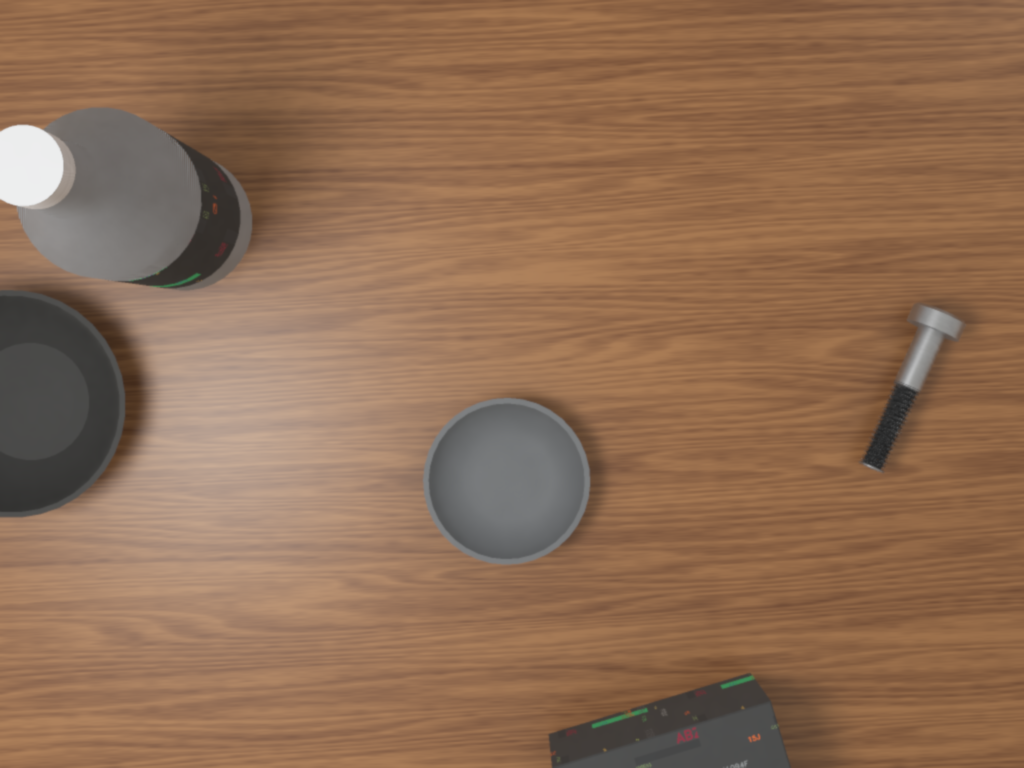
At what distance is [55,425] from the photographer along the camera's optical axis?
0.905 m

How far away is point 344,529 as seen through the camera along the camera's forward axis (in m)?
0.911

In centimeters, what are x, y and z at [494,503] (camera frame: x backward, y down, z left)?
(-90.7, 6.7, 1.0)

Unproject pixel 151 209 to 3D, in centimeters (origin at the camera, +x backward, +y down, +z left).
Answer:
(-69.9, -7.5, 15.6)

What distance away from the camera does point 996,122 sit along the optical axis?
2.970ft

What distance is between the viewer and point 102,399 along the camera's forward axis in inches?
35.34

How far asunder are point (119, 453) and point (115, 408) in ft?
0.115

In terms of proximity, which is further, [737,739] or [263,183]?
[263,183]

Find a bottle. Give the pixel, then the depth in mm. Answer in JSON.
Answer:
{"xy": [124, 201], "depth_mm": 681}

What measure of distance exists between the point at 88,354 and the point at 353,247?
0.158 meters

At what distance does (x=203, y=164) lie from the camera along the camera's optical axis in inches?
31.20

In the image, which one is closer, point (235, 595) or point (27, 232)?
point (27, 232)

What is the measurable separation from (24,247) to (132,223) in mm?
241

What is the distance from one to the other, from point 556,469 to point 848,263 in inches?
7.89

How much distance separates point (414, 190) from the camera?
2.971 ft

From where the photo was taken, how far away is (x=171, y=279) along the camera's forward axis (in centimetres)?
80.6

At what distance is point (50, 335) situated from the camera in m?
0.899
